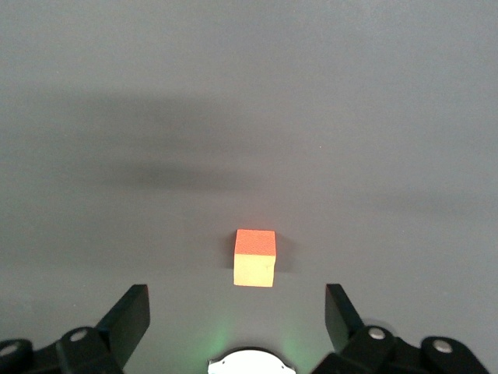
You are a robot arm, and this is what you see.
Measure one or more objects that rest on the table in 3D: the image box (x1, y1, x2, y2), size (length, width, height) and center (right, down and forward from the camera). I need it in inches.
- orange and yellow cube: [233, 229, 276, 288], [2.5, 2.4, 2.3], [0.4, 4.2, 18.5] in

